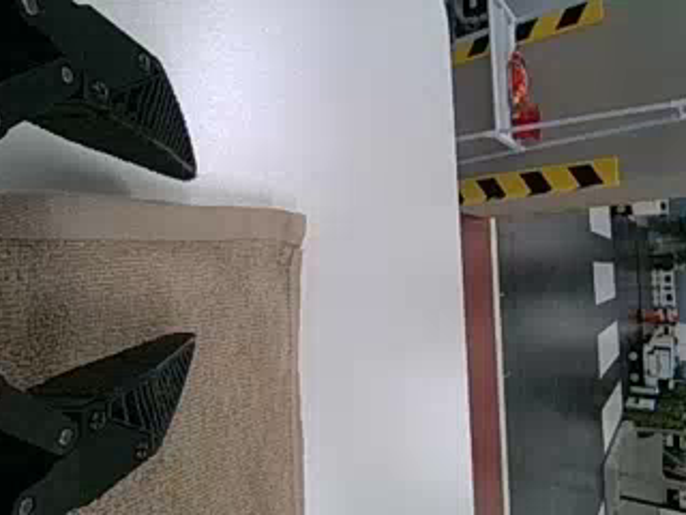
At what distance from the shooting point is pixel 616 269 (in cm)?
752.4

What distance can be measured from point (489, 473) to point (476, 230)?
58.08 inches

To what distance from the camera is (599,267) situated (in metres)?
6.204

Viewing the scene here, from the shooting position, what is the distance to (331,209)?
0.299 metres

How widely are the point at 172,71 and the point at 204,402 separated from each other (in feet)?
0.501

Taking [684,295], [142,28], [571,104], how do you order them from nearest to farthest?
[142,28]
[571,104]
[684,295]

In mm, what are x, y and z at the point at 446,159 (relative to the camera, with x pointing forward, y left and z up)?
(432, -98, 92)

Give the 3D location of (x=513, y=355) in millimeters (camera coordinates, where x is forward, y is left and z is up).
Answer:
(3171, -1184, -677)

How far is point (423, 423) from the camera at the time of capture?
1.233ft

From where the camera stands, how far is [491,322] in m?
2.912

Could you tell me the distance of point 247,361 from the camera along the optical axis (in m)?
0.229

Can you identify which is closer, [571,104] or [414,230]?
[414,230]

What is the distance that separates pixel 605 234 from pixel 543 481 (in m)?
4.585

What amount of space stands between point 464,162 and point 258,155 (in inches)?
74.07

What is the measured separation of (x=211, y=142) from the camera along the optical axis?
0.232 meters

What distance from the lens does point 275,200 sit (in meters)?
0.262

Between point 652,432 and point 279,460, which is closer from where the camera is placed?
point 279,460

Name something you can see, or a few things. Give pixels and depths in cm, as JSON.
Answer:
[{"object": "smooth hem", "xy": [155, 224], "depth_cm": 19.6}]
